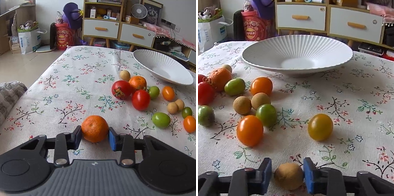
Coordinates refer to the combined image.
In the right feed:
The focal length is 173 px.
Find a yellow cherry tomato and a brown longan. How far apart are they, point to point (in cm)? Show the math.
Yellow cherry tomato: at (320, 127), depth ~ 18.6 cm
Brown longan: at (289, 176), depth ~ 13.9 cm
Offset across the image ~ 5.3 cm
Depth offset = 18.6 - 13.9 = 4.7 cm
Total distance = sqrt(offset across the image**2 + depth offset**2) = sqrt(5.3**2 + 4.7**2) = 7.1 cm
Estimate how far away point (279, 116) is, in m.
0.23
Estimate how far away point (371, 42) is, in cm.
97.9
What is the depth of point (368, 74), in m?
0.32
